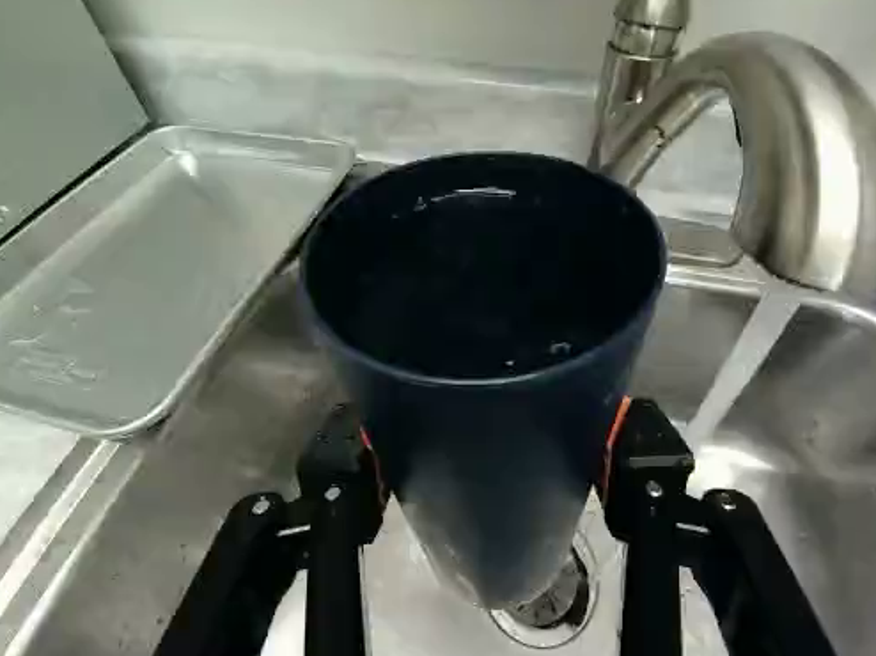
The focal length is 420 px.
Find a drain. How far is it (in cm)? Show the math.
Position in the image: (547, 621)
Edges: (515, 640), (595, 568)
Apparent size = √((595 − 515)² + (640 − 568)²) = 108 px
Physical size ≈ 9.7 cm
Depth = focal length × physical size ÷ apparent size = 420 × 9.7 ÷ 108 = 37.7 cm
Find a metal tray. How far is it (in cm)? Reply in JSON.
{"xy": [80, 328], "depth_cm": 31.6}
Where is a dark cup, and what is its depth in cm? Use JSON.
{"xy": [483, 288], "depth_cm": 13.5}
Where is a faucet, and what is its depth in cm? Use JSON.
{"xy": [821, 213], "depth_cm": 12.6}
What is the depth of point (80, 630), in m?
0.223
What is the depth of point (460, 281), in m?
0.133
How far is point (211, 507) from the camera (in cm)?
31.0
